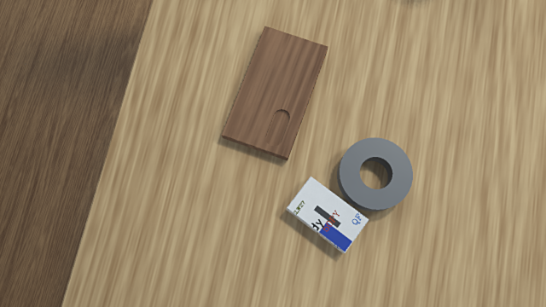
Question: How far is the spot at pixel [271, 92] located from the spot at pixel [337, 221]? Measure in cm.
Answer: 14.6

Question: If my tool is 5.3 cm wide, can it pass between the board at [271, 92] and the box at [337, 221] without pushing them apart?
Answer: No.

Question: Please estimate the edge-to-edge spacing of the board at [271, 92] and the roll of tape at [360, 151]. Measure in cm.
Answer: 5.0

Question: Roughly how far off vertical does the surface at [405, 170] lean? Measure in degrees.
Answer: 90

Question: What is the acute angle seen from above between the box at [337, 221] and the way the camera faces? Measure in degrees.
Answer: 51

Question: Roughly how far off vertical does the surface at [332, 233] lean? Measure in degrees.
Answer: 90

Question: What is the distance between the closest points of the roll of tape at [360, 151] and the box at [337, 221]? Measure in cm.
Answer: 0.5

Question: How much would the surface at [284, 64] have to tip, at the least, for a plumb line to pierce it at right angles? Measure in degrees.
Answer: 0

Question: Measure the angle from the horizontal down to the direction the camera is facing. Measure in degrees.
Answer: 77

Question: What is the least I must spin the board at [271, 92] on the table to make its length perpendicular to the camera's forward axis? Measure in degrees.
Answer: 70

